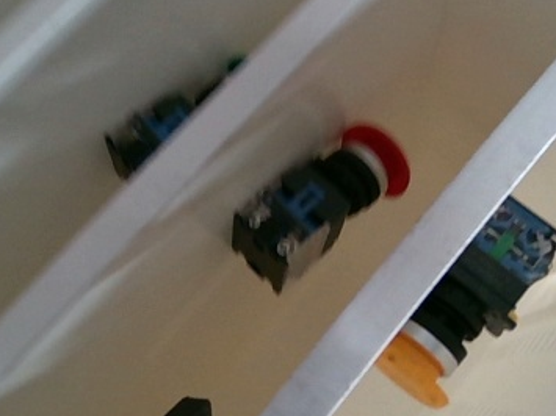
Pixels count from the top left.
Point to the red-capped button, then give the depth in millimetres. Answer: (373, 163), 262 mm
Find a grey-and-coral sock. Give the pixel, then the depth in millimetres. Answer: No grey-and-coral sock in this image.
